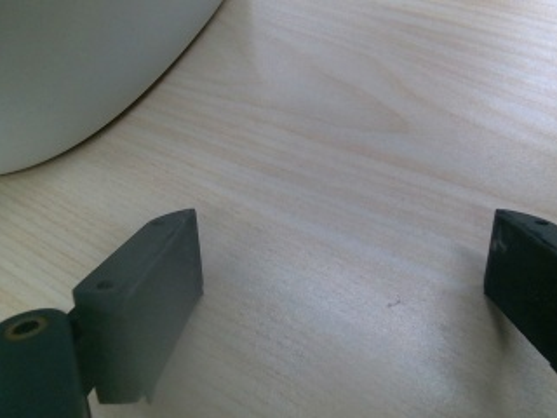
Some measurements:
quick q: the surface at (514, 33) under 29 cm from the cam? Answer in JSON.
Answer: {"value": true}
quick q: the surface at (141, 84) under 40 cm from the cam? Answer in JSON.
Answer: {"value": true}
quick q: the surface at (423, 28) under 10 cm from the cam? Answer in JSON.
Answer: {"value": false}
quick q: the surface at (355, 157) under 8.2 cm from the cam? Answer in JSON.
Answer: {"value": false}
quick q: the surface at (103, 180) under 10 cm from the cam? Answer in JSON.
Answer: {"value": false}
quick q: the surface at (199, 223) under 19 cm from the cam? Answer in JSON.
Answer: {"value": true}
